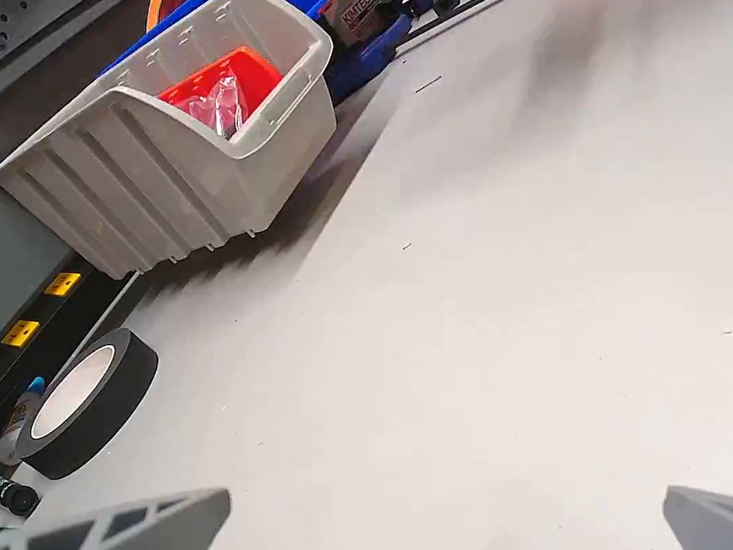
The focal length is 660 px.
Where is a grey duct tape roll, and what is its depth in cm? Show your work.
Pixel: (88, 403)
Edges: (34, 468), (140, 340)
Size in pixels = sqrt((140 - 34)^2 + (468 - 340)^2) = 166 px
True size ≈ 10.4 cm
Depth = focal length * true size / size in pixels = 660 * 10.4 / 166 = 41.3 cm
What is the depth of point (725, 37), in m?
0.316
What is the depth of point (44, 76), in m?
0.552
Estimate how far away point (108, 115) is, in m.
0.379
